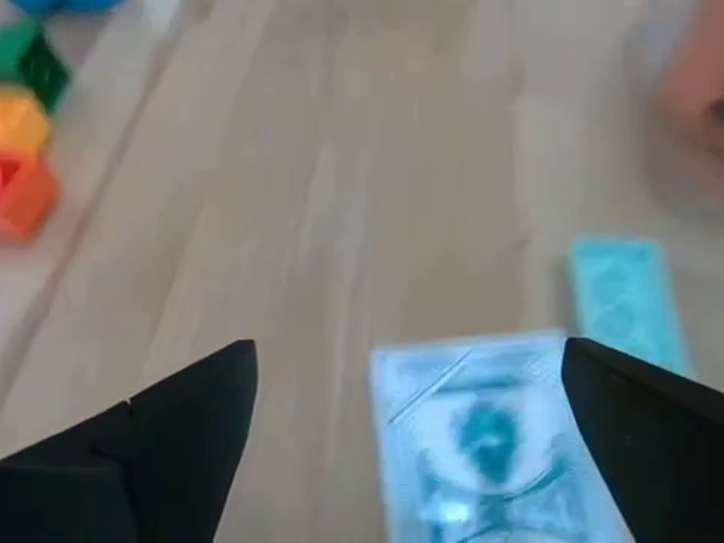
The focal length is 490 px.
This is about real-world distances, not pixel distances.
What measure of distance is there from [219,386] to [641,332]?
152 millimetres

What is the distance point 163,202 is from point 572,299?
0.589 ft

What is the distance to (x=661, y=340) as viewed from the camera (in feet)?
0.557

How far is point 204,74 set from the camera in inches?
10.32

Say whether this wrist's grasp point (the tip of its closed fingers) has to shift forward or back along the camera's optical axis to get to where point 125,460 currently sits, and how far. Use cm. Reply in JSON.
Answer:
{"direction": "back", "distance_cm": 5.1}

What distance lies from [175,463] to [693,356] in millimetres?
186

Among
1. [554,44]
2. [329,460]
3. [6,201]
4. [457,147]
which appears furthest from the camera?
[554,44]

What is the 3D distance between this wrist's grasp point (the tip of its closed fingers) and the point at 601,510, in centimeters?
8.0

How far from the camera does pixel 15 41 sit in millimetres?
229

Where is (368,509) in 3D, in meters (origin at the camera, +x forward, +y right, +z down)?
(0.155, 0.002, 0.076)

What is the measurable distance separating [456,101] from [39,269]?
20.8 centimetres

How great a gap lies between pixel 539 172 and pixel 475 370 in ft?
0.366

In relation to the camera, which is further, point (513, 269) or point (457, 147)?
point (457, 147)

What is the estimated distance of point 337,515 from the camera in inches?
6.06

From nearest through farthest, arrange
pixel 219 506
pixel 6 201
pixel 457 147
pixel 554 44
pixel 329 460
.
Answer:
pixel 219 506 < pixel 329 460 < pixel 6 201 < pixel 457 147 < pixel 554 44

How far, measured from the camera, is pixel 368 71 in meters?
0.262

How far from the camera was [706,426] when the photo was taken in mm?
66

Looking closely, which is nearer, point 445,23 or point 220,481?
point 220,481

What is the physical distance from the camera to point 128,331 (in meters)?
0.187

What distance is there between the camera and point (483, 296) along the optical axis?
0.633 ft

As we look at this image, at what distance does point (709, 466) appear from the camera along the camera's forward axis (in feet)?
0.216

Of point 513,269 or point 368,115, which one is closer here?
point 513,269

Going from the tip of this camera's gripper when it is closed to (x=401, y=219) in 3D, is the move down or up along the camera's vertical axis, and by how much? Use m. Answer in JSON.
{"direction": "up", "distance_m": 0.042}

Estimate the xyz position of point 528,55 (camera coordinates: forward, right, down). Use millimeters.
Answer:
(267, 92, -119)

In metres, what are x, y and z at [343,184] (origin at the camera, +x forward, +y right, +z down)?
(0.223, -0.009, -0.040)

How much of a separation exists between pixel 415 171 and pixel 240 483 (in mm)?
149

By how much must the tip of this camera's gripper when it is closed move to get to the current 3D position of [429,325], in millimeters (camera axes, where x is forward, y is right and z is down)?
(78, 15, 1)
